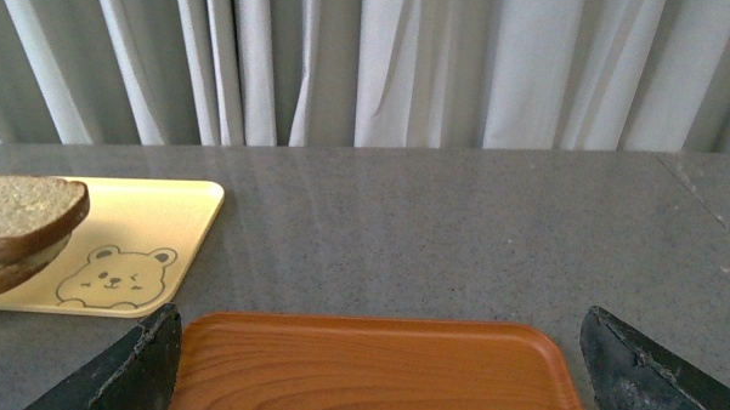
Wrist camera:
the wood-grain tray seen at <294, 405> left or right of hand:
left
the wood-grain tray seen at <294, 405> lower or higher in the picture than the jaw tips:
lower
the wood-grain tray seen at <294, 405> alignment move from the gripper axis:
left by 0.043 m; down by 0.227 m
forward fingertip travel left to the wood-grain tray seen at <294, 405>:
0.155 m
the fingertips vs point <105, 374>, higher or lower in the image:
higher
